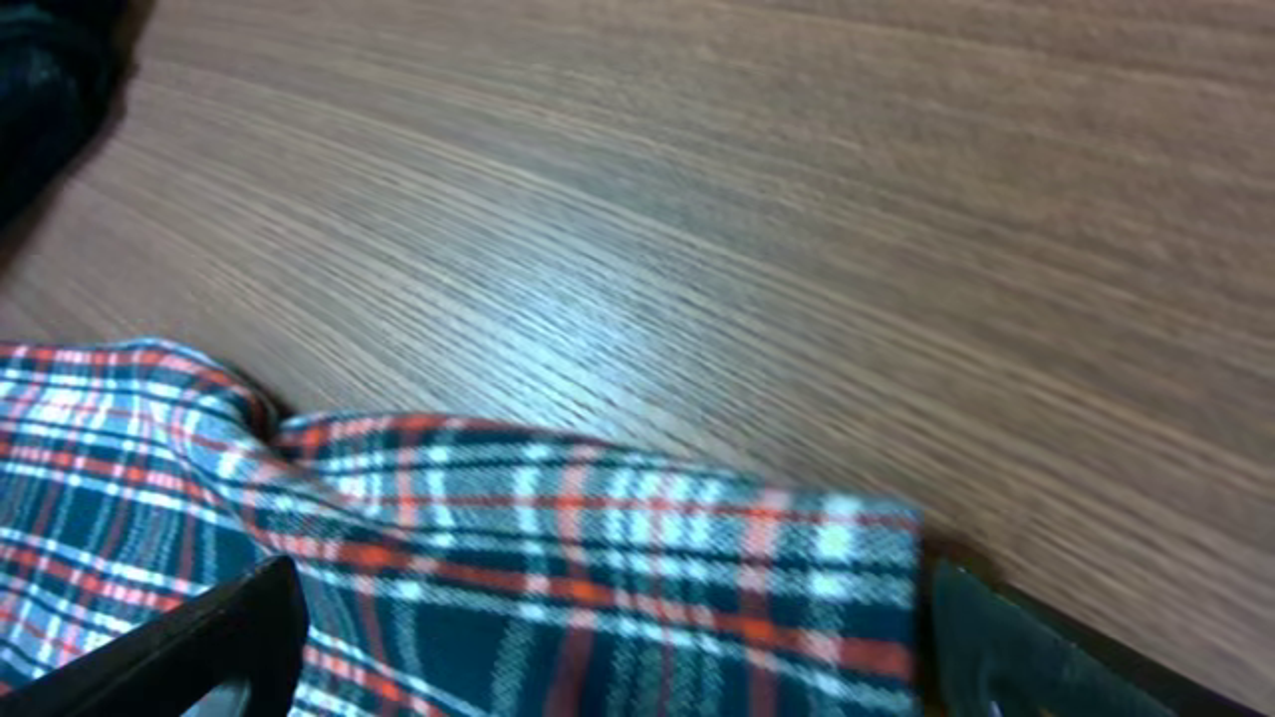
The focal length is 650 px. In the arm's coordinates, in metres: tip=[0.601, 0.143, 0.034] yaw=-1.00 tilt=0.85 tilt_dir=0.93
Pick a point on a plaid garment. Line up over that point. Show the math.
Plaid garment: pixel (554, 574)
Going straight down, the gripper lands at: (681, 594)
Offset right in the picture ≈ -0.029 m
Offset up in the picture ≈ 0.003 m
Picture right, in the arm's axes = (cos(yaw), sin(yaw)) = (cos(-1.00), sin(-1.00)) = (0.540, -0.841)
Picture up, in the arm's axes = (-sin(yaw), cos(yaw)) = (0.841, 0.540)
Move = offset right · picture right + offset up · picture up = -0.029 · (0.540, -0.841) + 0.003 · (0.841, 0.540) = (-0.013, 0.026) m
Goal = tip + move = (0.601, 0.143) + (-0.013, 0.026) = (0.588, 0.169) m
Length of the move = √((-0.013)² + 0.026²) = 0.029 m
Lined up already (within 0.02 m)? 0.029 ≥ 0.02, so no
